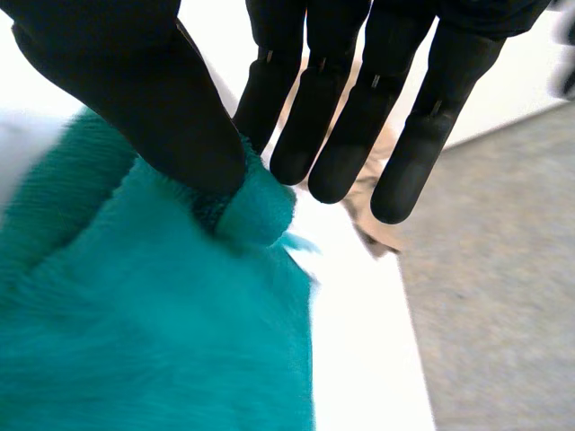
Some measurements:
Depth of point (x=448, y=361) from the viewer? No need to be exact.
620 millimetres
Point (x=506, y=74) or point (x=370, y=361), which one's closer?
Point (x=370, y=361)
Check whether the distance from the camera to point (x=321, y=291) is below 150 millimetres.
Nope
